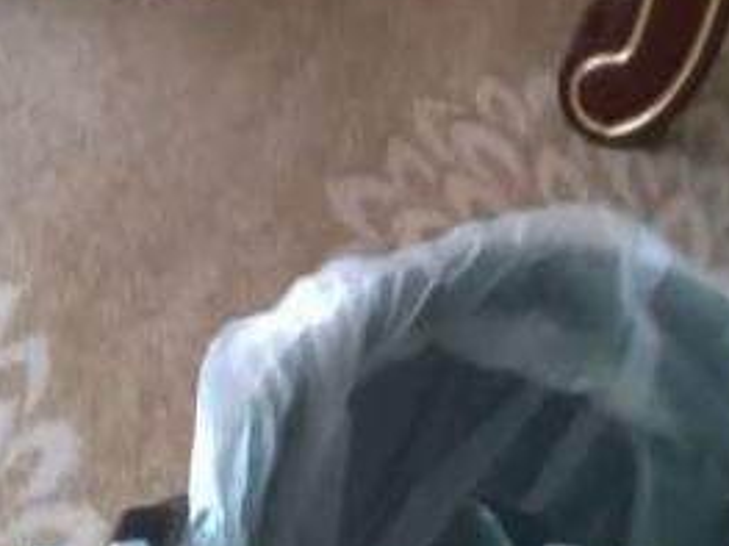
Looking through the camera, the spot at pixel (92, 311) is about 60.6 cm away.
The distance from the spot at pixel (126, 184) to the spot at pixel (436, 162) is 24.5 cm.
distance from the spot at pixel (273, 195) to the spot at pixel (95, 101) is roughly 15.7 cm
